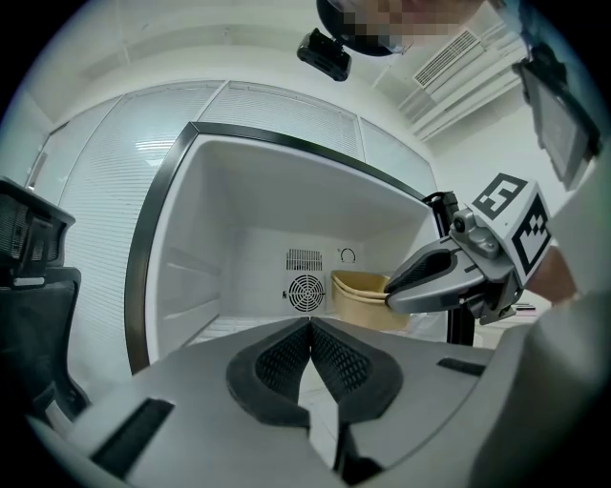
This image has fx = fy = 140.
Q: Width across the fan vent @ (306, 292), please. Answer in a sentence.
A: In reality, the fan vent @ (306, 292) is 8.1 centimetres wide.
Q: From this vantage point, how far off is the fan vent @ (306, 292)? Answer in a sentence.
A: Along the camera's viewing axis, the fan vent @ (306, 292) is 31.4 centimetres out.
